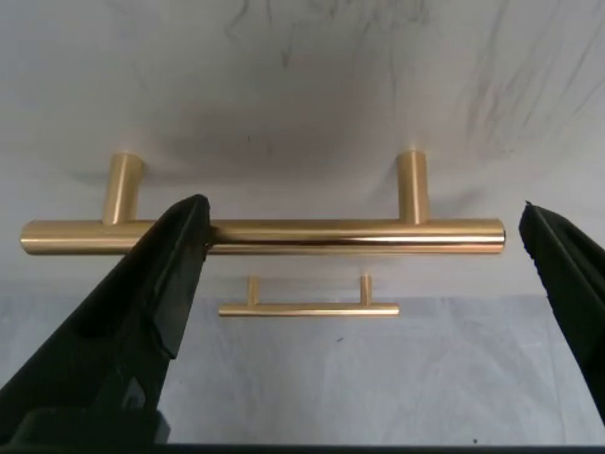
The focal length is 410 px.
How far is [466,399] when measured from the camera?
0.48m

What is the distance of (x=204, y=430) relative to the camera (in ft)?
1.68

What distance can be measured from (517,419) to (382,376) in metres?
0.17

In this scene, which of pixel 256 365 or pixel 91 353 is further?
pixel 256 365

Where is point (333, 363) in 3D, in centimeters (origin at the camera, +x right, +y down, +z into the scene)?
(3.9, 16.9, 50.9)

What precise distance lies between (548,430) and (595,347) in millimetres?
488

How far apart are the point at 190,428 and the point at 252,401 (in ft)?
0.27

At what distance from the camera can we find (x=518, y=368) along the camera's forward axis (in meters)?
0.48

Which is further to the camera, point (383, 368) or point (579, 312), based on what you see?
point (383, 368)

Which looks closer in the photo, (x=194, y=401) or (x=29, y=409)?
(x=29, y=409)

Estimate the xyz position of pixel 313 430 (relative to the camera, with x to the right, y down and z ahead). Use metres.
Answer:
(0.014, 0.245, 0.495)

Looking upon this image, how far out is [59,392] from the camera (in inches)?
2.80

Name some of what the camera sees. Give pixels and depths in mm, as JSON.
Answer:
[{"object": "brass drawer handle", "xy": [264, 236], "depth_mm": 140}]

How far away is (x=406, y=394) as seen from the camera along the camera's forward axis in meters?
0.49

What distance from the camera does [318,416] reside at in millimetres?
498

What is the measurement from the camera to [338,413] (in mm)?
496

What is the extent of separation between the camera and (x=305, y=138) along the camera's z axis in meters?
0.15

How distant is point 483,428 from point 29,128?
522 millimetres
